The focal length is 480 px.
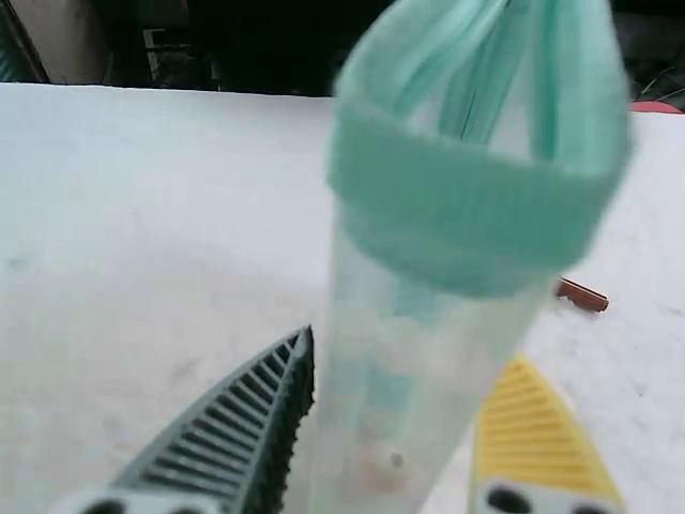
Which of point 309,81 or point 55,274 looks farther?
point 309,81

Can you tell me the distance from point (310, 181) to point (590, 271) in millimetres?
208

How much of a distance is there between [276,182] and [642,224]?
27.8cm

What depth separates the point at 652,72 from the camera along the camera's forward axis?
1.934 m

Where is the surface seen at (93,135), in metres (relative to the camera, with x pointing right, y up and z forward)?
(-0.202, 0.094, 0.395)

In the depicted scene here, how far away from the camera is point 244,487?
0.268 feet

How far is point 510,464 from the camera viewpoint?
0.090 m

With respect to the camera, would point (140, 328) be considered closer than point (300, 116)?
Yes

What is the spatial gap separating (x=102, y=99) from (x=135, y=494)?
17.19 inches

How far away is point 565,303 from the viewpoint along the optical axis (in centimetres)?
30.7

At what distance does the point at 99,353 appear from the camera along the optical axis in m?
0.261

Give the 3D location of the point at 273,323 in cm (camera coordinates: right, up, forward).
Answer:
(-3.9, -4.2, 28.1)

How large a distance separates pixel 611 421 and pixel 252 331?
0.652 ft

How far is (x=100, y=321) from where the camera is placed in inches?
10.83

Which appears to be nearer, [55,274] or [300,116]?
[55,274]

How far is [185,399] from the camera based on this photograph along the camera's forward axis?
246 millimetres

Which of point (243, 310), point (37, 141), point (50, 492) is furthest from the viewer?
point (37, 141)

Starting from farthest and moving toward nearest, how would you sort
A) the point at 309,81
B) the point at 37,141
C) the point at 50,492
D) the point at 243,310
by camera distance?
1. the point at 309,81
2. the point at 37,141
3. the point at 243,310
4. the point at 50,492

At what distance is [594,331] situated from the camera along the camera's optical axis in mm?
294

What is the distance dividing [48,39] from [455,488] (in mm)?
1194

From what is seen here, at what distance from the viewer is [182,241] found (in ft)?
1.056

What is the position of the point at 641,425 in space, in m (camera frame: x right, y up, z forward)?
(0.157, -0.091, 0.253)

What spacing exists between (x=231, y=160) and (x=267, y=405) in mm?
310
